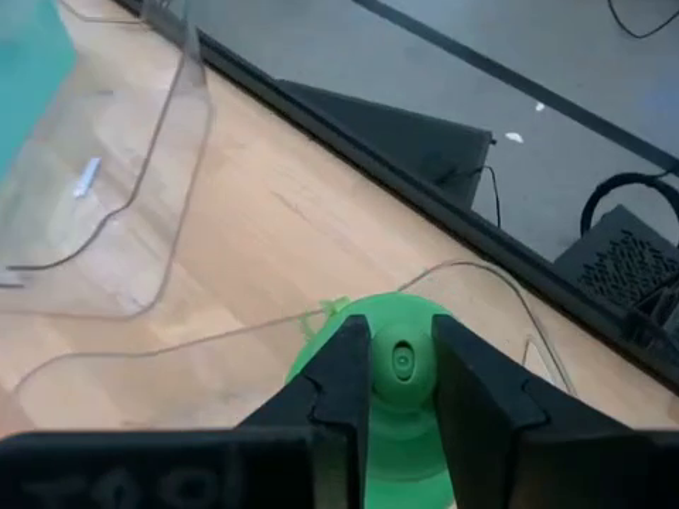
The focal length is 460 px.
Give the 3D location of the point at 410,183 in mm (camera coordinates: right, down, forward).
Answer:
(58, -58, 372)

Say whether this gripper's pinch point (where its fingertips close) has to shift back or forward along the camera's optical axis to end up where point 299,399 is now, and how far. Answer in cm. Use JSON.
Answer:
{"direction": "back", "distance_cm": 4.4}

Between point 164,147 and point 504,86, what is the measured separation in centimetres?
148.3

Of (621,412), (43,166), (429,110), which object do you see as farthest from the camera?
(429,110)

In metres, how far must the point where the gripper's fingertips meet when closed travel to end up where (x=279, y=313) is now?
0.240

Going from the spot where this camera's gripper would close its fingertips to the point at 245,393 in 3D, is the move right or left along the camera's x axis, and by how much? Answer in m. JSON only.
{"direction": "left", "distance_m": 0.078}

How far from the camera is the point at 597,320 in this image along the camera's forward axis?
0.307m

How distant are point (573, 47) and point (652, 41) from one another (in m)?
0.301

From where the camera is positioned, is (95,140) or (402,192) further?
(95,140)

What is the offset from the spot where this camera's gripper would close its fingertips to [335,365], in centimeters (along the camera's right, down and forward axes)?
(-1.4, 0.0, -3.2)

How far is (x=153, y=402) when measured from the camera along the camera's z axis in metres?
0.314

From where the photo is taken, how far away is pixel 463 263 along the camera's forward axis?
34.9 centimetres

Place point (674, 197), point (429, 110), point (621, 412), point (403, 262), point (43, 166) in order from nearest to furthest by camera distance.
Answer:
point (621, 412), point (403, 262), point (43, 166), point (674, 197), point (429, 110)

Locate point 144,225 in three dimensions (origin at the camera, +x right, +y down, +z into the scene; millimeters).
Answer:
(-160, -24, 381)

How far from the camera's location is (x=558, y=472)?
0.156 feet

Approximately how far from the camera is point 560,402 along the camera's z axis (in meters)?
0.063

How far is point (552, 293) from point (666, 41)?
1.905m

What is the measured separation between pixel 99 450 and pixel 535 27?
2.072 m

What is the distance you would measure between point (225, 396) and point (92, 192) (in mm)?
219

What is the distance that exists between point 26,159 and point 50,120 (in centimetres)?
4.7

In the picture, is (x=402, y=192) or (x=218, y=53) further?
(x=218, y=53)

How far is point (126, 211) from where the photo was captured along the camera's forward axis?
38.9 centimetres

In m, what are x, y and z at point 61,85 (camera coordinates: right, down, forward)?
(-0.278, -0.169, 0.462)

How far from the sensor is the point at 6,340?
1.111 feet

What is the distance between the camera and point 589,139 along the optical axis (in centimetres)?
147.4

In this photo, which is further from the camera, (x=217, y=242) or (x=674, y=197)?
(x=674, y=197)

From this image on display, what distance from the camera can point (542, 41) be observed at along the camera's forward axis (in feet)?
5.559
